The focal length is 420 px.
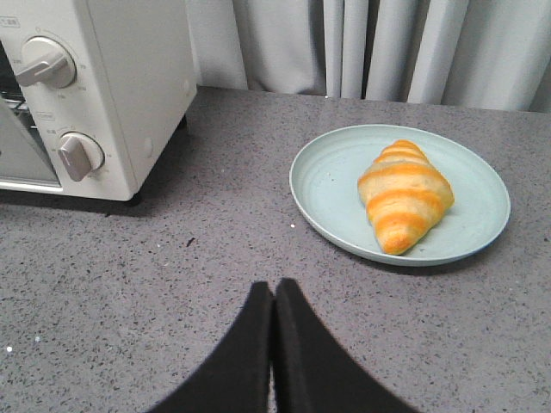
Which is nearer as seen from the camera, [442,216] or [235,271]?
[235,271]

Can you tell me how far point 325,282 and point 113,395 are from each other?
0.559 feet

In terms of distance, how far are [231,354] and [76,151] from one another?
0.304 meters

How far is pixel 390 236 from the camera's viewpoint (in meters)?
0.349

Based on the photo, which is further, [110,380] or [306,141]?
[306,141]

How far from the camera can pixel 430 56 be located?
1.750 ft

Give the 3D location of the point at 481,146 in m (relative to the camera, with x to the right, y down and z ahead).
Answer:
(0.236, -0.059, 0.494)

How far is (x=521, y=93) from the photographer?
0.552m

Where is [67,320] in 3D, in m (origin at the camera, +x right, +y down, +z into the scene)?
(-0.157, 0.091, 0.316)

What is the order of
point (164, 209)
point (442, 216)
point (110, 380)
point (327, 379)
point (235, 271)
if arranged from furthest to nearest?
point (164, 209) > point (442, 216) > point (235, 271) > point (110, 380) > point (327, 379)

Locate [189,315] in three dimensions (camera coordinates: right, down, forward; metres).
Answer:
(-0.067, 0.089, 0.320)

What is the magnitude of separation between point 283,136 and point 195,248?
0.199 meters

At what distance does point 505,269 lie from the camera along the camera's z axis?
0.355 m

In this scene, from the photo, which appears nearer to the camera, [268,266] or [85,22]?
[85,22]

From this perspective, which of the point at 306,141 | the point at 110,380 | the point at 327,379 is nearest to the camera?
the point at 327,379

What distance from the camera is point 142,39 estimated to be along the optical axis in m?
0.361

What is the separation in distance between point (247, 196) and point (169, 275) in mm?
117

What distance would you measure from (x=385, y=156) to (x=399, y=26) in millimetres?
208

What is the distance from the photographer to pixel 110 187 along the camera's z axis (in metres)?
0.367

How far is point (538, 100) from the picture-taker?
56.7cm

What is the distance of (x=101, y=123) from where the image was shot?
0.325 m

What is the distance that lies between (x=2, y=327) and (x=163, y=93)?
240 mm

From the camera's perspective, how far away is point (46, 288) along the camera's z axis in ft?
1.106
